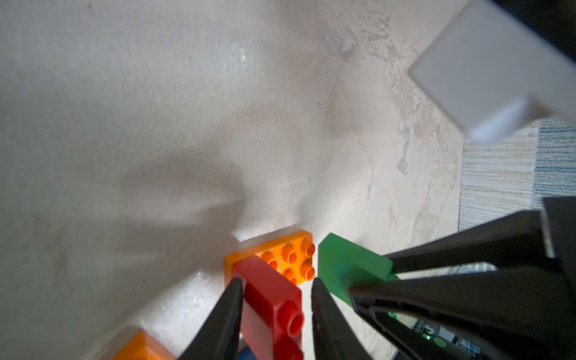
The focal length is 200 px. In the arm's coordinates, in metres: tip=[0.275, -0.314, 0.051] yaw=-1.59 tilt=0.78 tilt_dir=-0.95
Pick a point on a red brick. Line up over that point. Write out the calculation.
Red brick: at (271, 299)
Spot straight below the gripper: (278, 288)
Offset right in the picture ≈ -0.012 m
Offset up in the picture ≈ 0.004 m
Picture right, in the arm's axes = (cos(yaw), sin(yaw)) = (cos(-1.59), sin(-1.59)) = (-0.019, -1.000)
Picture up, in the arm's axes = (-sin(yaw), cos(yaw)) = (1.000, -0.019)
Move = offset right × picture right + offset up × picture up = -0.012 × (-0.019, -1.000) + 0.004 × (1.000, -0.019) = (0.004, 0.012) m
Goal = tip + move = (0.275, -0.314) + (0.004, 0.012) = (0.279, -0.302) m
Length of the move = √(0.004² + 0.012²) = 0.013 m
Lined up before the move (within 0.02 m)? 0.013 < 0.02, so yes
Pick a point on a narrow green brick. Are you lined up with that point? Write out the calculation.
Narrow green brick: at (348, 265)
Spot straight below the gripper: (278, 288)
Offset right in the picture ≈ 0.042 m
Offset up in the picture ≈ 0.001 m
Picture right, in the arm's axes = (cos(yaw), sin(yaw)) = (cos(-1.59), sin(-1.59)) = (-0.019, -1.000)
Picture up, in the arm's axes = (-sin(yaw), cos(yaw)) = (1.000, -0.019)
Move = offset right × picture right + offset up × picture up = 0.042 × (-0.019, -1.000) + 0.001 × (1.000, -0.019) = (0.000, -0.042) m
Goal = tip + move = (0.275, -0.314) + (0.000, -0.042) = (0.275, -0.356) m
Length of the move = √(0.000² + (-0.042)²) = 0.042 m
Lined up (within 0.02 m)? 0.042 ≥ 0.02, so no
